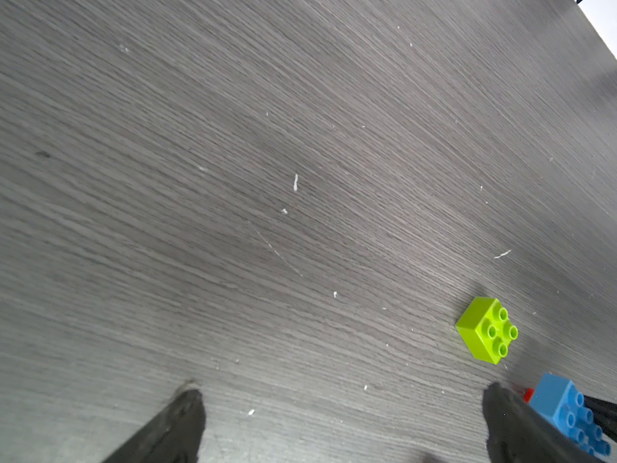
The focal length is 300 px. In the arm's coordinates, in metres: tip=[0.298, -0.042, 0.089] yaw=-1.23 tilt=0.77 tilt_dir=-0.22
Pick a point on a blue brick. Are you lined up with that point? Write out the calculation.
Blue brick: pixel (558, 399)
Spot straight below the gripper: (278, 360)
Offset right in the image ≈ 0.184 m
Offset up in the image ≈ -0.035 m
Image right, in the arm's axes = (cos(yaw), sin(yaw)) = (cos(-1.23), sin(-1.23)) = (0.334, -0.942)
Image up, in the arm's axes = (-sin(yaw), cos(yaw)) = (0.942, 0.334)
Move = offset right · image right + offset up · image up = 0.184 · (0.334, -0.942) + (-0.035) · (0.942, 0.334) = (0.028, -0.185) m
Goal = tip + move = (0.298, -0.042) + (0.028, -0.185) = (0.326, -0.227) m
Distance to move = √(0.028² + (-0.185)²) = 0.187 m
Lined up (within 0.02 m)? 0.187 ≥ 0.02, so no
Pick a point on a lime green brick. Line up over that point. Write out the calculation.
Lime green brick: pixel (487, 331)
Spot straight below the gripper: (278, 360)
Offset right in the image ≈ 0.137 m
Offset up in the image ≈ 0.009 m
Image right, in the arm's axes = (cos(yaw), sin(yaw)) = (cos(-1.23), sin(-1.23)) = (0.334, -0.942)
Image up, in the arm's axes = (-sin(yaw), cos(yaw)) = (0.942, 0.334)
Move = offset right · image right + offset up · image up = 0.137 · (0.334, -0.942) + 0.009 · (0.942, 0.334) = (0.054, -0.126) m
Goal = tip + move = (0.298, -0.042) + (0.054, -0.126) = (0.352, -0.168) m
Distance to move = √(0.054² + (-0.126)²) = 0.137 m
Lined up to begin with (within 0.02 m)? 0.137 ≥ 0.02, so no
